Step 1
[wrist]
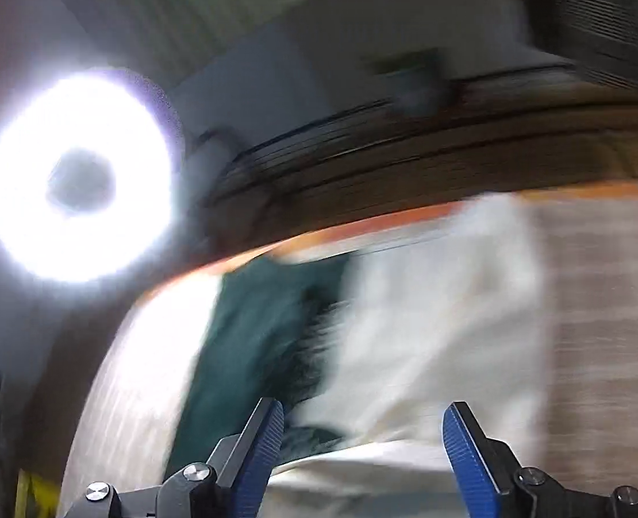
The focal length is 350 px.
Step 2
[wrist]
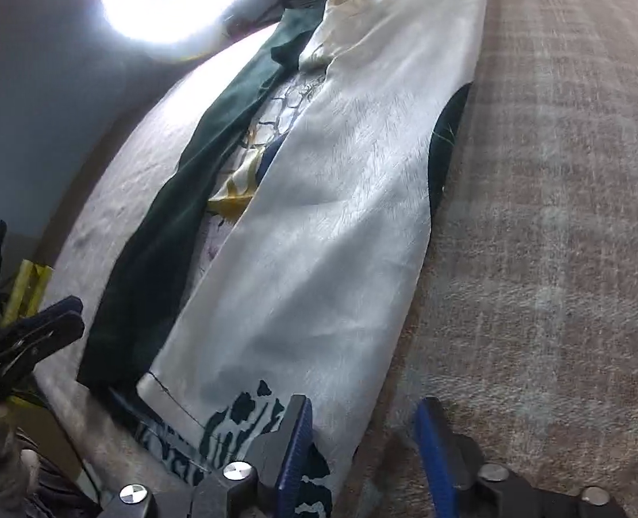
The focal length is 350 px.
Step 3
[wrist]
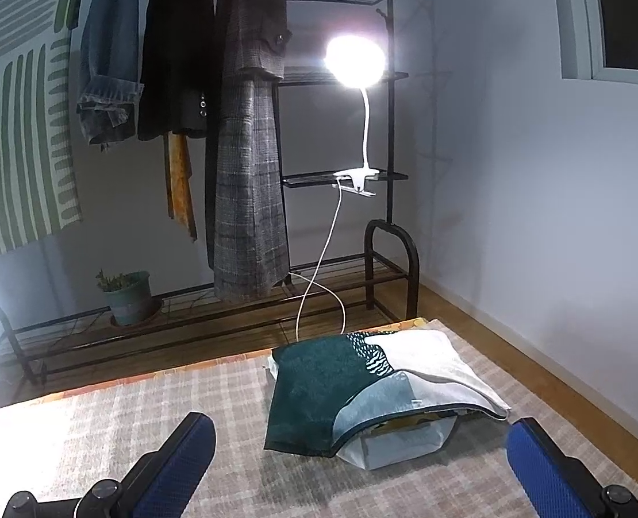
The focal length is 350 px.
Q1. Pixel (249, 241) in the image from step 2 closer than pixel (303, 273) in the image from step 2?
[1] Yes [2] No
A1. 2

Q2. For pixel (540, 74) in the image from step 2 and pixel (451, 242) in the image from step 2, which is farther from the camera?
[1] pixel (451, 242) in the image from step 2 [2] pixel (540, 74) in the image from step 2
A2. 2

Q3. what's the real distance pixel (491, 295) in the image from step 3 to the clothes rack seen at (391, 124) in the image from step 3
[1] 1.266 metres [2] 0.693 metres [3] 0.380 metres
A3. 2

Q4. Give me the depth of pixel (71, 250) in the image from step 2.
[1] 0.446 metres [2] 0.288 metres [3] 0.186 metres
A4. 1

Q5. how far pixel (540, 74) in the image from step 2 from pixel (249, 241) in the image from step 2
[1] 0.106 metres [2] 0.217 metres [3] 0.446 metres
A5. 2

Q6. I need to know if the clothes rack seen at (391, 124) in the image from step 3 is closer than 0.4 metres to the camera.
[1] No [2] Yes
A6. 1

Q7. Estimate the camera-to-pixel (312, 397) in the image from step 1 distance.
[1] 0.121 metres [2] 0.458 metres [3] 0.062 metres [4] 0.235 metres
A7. 4

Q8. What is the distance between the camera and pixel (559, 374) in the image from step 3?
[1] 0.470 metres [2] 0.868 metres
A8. 2

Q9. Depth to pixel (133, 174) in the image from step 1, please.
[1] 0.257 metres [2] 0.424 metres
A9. 2

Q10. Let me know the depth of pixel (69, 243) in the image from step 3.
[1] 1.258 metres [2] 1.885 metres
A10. 1

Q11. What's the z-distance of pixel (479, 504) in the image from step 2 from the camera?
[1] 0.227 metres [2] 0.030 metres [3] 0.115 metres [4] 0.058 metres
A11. 4

